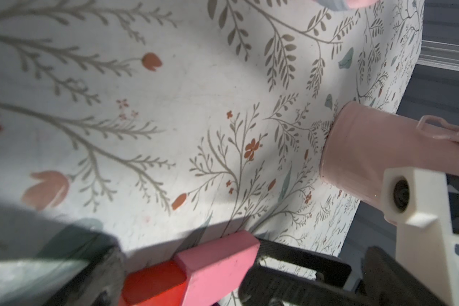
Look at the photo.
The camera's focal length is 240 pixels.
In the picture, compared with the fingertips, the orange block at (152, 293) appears lower.
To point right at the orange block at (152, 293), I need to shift 3.7 cm to the left and 1.4 cm down.
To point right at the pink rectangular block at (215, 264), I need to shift 1.5 cm to the left and 2.9 cm down.
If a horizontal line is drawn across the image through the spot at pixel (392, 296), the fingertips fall above it.
